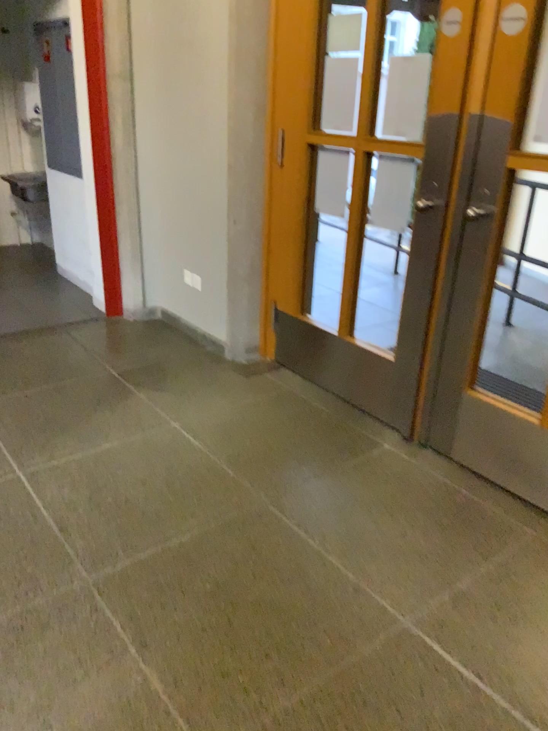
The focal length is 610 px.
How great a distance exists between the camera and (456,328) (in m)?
2.36

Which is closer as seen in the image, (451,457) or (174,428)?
(451,457)

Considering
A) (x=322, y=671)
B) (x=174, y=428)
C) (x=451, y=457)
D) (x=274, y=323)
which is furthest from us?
(x=274, y=323)

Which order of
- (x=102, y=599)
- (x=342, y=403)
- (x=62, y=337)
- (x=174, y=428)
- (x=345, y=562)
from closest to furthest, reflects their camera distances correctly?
1. (x=102, y=599)
2. (x=345, y=562)
3. (x=174, y=428)
4. (x=342, y=403)
5. (x=62, y=337)

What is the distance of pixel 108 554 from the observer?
197cm

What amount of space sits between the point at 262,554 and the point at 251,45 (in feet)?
7.41

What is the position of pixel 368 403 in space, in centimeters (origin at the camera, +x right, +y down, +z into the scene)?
(45, 21, 288)

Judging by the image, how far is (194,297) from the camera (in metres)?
3.72

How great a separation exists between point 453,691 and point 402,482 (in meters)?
0.92

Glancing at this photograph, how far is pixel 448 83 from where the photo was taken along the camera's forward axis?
218 cm

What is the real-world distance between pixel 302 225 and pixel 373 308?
4.50 feet

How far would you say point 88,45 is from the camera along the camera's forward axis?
3.47 metres

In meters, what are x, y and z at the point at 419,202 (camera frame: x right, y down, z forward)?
(0.58, -0.61, 2.41)

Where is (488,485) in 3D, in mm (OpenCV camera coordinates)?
(848, 504, 2396)

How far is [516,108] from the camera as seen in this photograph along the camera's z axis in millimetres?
2014

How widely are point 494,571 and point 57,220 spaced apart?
4.13 meters

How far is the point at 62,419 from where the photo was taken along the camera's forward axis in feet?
9.03

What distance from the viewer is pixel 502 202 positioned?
2139 mm

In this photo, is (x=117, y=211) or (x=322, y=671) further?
(x=117, y=211)

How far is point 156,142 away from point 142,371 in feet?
4.68

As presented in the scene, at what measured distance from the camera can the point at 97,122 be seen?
3600mm

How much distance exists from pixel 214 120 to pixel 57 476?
195 cm

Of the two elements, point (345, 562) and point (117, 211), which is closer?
point (345, 562)
